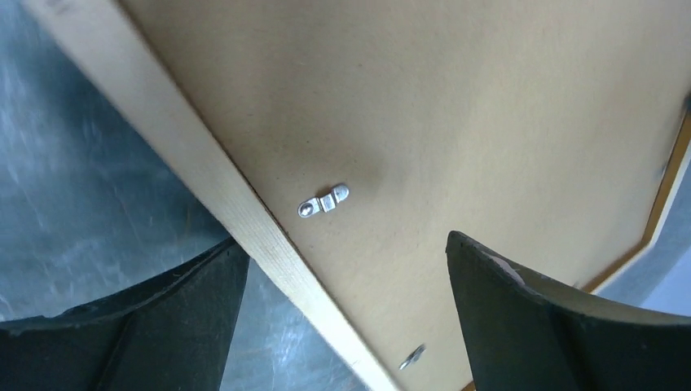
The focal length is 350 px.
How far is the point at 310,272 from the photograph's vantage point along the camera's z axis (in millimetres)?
170

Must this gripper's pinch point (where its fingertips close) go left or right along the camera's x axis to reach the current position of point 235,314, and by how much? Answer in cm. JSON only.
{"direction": "left", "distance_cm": 4.1}

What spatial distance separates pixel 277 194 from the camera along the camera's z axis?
0.456ft

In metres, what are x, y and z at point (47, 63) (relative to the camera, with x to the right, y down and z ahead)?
(-0.081, -0.036, 0.093)

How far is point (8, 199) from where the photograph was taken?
0.10 meters

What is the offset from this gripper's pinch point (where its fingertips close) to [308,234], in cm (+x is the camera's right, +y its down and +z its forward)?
(-1.7, -0.2, 0.8)

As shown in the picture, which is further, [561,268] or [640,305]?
[640,305]

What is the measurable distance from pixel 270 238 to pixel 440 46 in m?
0.10

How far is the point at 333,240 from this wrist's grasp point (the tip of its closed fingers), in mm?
19

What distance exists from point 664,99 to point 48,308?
15.42 inches

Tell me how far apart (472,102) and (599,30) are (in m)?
0.09

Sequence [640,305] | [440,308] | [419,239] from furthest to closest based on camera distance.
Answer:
[640,305] → [440,308] → [419,239]

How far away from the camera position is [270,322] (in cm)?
18.3

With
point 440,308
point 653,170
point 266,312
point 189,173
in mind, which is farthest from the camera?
point 653,170

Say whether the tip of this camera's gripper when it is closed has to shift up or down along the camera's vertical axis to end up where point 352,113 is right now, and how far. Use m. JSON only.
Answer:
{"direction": "up", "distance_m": 0.051}

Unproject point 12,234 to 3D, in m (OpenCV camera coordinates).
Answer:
(-0.105, 0.012, 0.108)

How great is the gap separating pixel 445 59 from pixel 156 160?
0.386ft

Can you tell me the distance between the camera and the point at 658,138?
11.76 inches

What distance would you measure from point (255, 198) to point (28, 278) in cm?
7.8

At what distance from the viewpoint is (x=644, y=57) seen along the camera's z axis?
221 millimetres

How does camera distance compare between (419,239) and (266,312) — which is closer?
(266,312)

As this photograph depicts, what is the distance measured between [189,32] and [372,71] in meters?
0.06

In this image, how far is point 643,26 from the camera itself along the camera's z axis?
0.20 metres

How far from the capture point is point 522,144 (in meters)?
0.20

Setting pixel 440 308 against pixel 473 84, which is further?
pixel 440 308

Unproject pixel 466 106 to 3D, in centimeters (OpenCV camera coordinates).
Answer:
(5.5, -4.3, 16.6)

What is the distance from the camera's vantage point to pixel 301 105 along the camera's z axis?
12.6 centimetres
